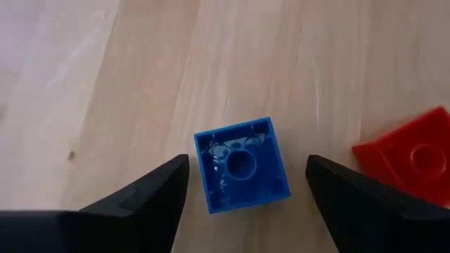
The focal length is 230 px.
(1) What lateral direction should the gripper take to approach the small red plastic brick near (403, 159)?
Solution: right
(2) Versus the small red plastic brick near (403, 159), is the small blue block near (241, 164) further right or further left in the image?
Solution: left
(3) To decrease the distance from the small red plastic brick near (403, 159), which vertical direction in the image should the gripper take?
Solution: up
